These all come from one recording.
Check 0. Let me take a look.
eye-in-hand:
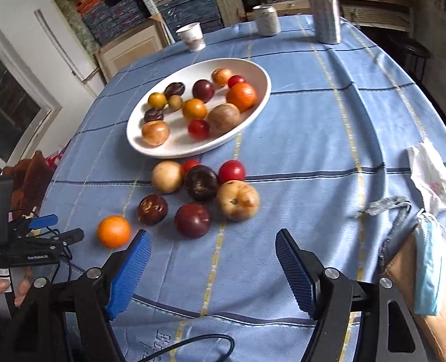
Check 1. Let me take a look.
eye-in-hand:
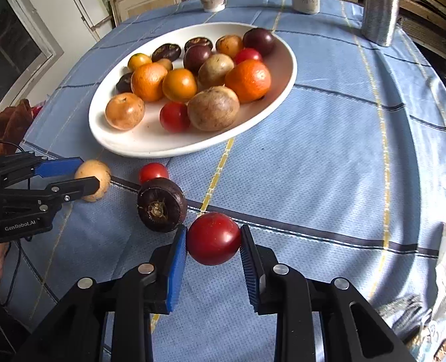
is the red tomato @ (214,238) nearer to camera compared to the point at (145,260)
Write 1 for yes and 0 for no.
1
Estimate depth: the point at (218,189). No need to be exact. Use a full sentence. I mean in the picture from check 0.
The distance between the lens and the point at (218,189) is 0.23 m.
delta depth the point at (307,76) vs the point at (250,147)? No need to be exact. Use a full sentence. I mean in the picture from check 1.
The front-to-back separation from the point at (250,147) back to the point at (307,76) is 0.03 m.
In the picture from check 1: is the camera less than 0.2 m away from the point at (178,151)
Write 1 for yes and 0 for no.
1
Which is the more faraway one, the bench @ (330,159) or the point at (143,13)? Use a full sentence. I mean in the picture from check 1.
Between the bench @ (330,159) and the point at (143,13), the object deeper in the scene is the point at (143,13).
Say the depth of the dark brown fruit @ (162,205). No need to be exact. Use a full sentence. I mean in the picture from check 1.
The dark brown fruit @ (162,205) has a depth from the camera of 0.15 m.
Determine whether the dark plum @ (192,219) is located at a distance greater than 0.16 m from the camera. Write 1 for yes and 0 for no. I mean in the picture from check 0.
1
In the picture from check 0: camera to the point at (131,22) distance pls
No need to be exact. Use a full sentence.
The depth at the point at (131,22) is 1.10 m.
